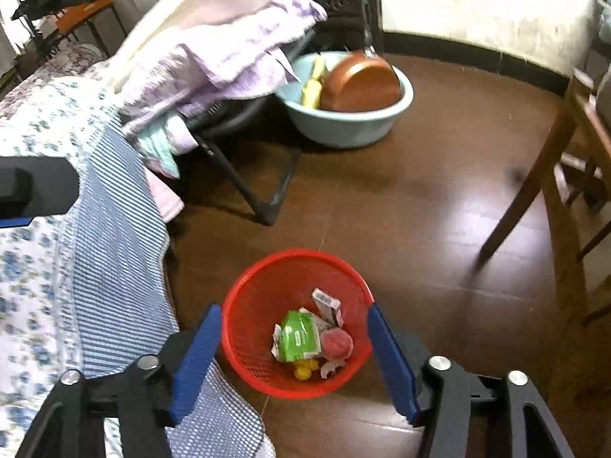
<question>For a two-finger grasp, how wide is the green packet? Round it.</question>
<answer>Best guess: 0.07 metres.</answer>
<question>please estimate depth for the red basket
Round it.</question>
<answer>It's roughly 0.45 metres from the lens.</answer>
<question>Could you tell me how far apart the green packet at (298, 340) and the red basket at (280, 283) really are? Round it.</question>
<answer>About 0.10 metres, straight-line.</answer>
